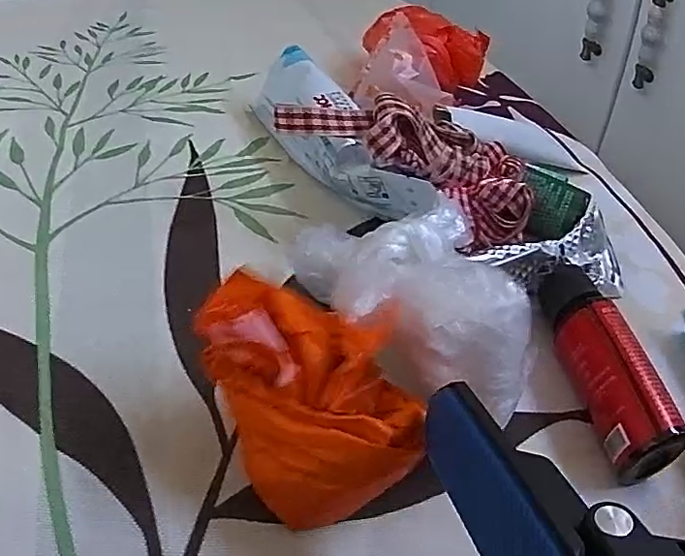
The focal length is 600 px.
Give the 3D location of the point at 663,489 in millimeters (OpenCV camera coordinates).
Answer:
(99, 62, 151)

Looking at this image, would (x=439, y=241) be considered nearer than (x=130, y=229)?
Yes

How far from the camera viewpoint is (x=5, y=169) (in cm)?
21.5

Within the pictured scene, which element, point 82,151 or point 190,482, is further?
point 82,151

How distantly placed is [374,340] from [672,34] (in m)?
0.596

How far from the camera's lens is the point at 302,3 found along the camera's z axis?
442 millimetres

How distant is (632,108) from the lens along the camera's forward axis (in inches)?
23.92

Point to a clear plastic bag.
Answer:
[438,298]

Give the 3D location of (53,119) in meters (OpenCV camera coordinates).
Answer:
(-0.135, -0.076, 0.251)

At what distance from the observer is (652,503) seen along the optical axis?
0.482 feet

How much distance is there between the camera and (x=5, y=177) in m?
0.210

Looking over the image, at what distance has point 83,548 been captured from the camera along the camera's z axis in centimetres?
11.4

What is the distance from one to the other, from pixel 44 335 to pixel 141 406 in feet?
0.130

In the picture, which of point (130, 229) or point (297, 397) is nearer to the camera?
point (297, 397)

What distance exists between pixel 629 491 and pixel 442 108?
159 millimetres

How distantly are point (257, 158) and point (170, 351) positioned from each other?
11.2 centimetres

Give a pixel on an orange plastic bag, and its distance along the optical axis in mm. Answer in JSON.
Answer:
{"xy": [312, 434], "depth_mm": 120}

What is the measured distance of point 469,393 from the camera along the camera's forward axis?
116 mm

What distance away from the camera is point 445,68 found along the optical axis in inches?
10.87
